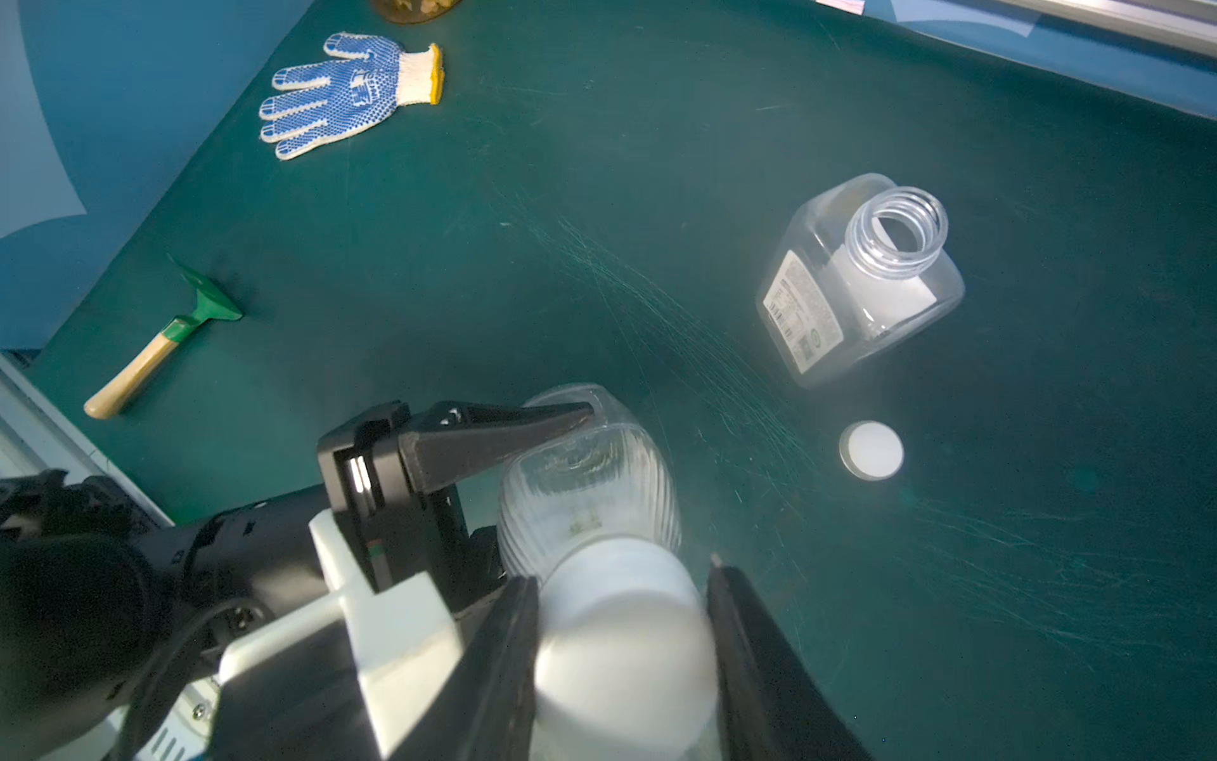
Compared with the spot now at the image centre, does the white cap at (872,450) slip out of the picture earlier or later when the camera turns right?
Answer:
Later.
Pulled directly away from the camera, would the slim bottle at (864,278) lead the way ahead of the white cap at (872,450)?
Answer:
No.
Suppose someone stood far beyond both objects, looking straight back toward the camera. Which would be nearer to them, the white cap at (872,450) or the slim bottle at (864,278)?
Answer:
The white cap.
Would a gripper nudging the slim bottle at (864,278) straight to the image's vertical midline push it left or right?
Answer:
Left.
